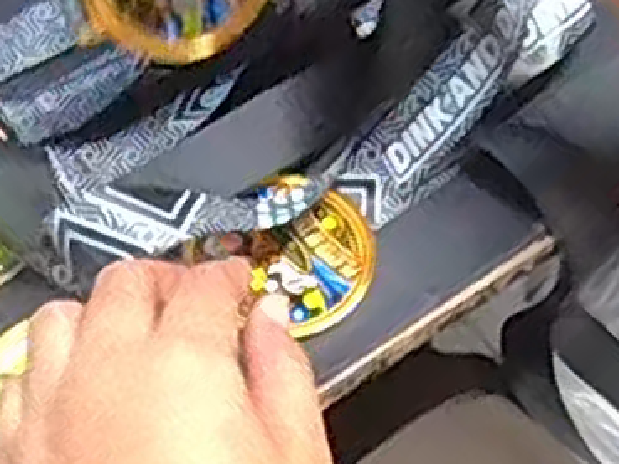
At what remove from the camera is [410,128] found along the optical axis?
400 millimetres

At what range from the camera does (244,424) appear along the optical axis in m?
0.278

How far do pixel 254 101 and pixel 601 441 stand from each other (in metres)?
0.254

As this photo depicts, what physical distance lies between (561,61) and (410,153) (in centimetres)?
7.2

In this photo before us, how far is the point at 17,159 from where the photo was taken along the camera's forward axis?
1.295 ft

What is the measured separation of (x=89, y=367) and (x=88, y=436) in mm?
21

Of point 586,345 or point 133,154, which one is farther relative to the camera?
point 586,345

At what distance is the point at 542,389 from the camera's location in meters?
0.549

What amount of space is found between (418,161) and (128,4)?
11.3cm

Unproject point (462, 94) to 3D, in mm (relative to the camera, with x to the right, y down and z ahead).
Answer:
(51, -46, 392)

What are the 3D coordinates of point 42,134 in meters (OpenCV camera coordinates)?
(-0.097, -0.035, 0.414)

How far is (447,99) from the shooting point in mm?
393

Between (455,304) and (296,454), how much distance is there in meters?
0.113

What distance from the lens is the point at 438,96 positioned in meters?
0.393

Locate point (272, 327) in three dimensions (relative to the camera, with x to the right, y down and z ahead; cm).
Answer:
(-1.1, 2.8, 33.0)

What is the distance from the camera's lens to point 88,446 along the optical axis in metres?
0.275

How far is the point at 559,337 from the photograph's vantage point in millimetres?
540

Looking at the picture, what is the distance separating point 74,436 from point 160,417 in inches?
0.91

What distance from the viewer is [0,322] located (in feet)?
1.280

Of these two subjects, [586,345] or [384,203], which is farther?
[586,345]
